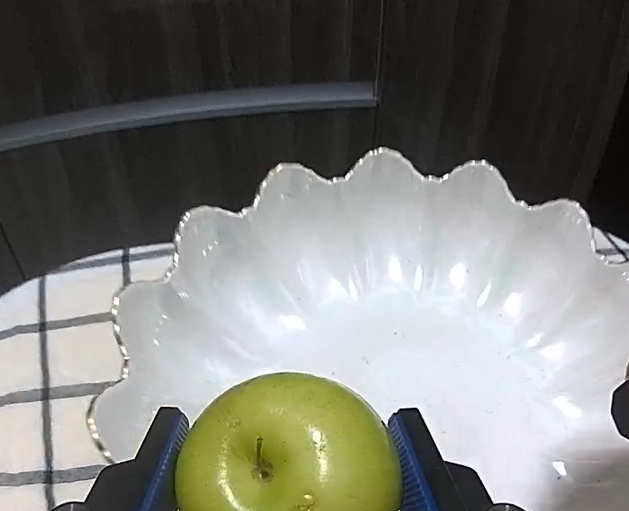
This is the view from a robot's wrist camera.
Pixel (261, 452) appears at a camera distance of 9.0 cm.
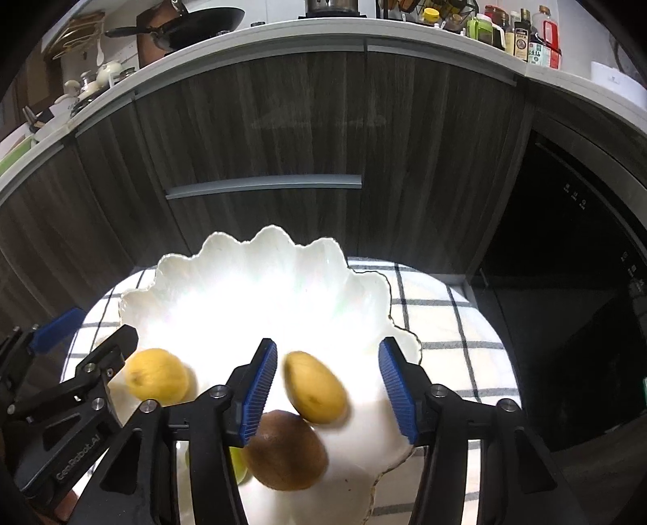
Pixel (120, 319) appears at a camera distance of 18.9 cm.
